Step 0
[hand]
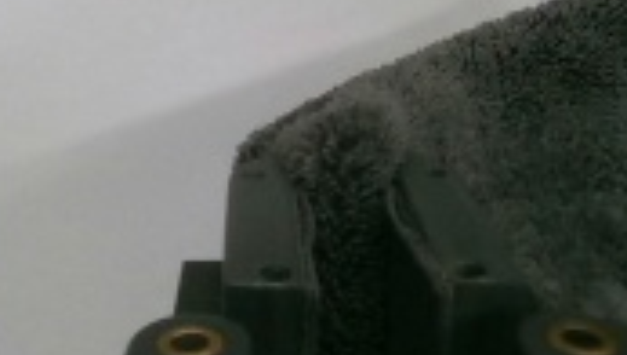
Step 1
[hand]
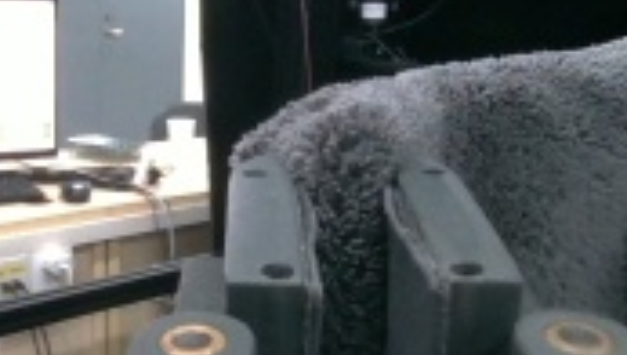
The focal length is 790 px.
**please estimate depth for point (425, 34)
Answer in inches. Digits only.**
52.0

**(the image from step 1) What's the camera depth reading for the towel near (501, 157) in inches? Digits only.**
5.7

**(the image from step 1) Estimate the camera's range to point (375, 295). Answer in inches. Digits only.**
3.9

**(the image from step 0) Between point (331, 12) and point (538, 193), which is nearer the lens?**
point (538, 193)

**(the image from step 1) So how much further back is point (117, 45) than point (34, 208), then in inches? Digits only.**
137.9

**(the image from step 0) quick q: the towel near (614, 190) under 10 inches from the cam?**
Yes

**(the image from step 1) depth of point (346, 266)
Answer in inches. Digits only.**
3.9

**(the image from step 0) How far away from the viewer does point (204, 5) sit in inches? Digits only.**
9.5

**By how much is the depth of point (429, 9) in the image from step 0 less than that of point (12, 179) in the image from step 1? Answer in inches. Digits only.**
50.7

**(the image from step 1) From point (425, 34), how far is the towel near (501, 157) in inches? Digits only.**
47.5

